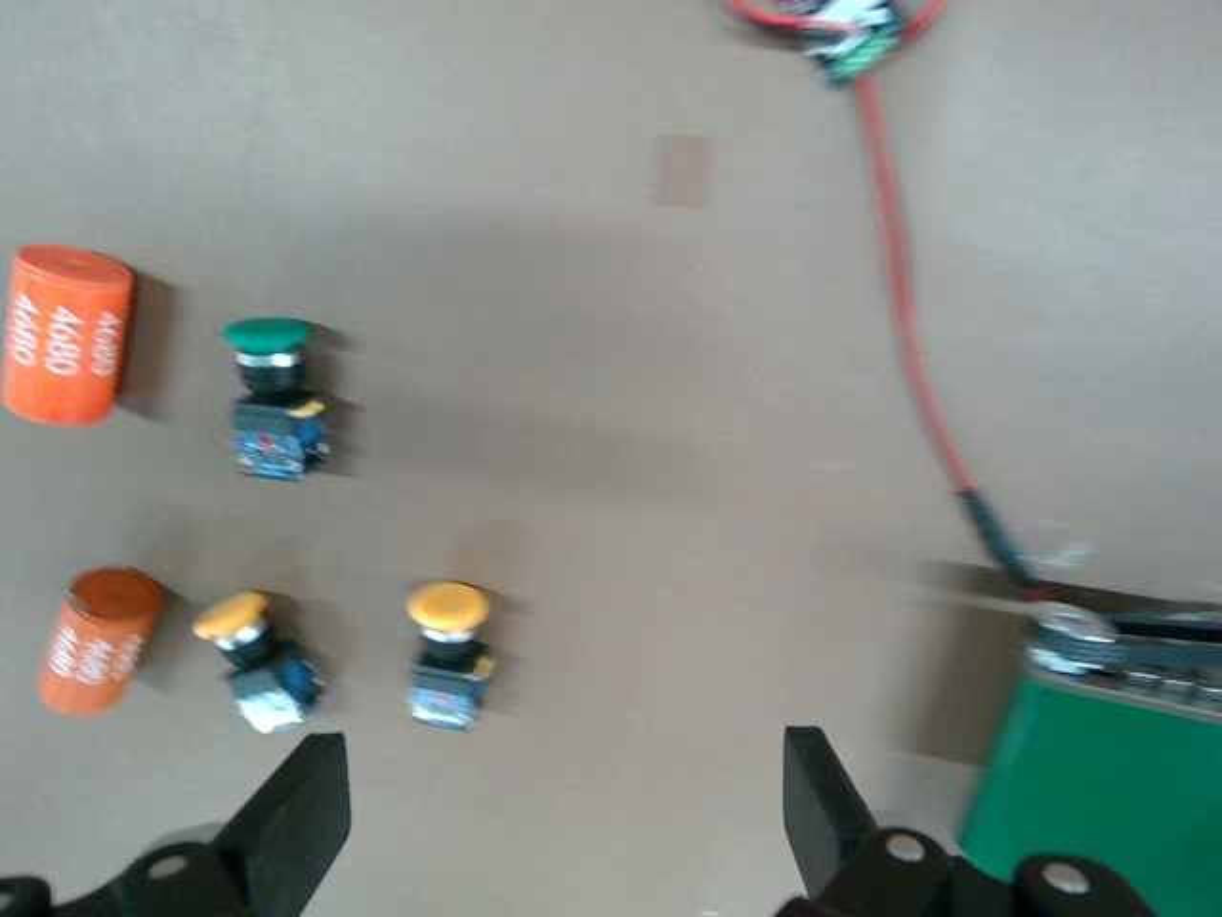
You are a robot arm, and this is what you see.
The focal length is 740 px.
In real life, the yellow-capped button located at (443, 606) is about 43 mm long.
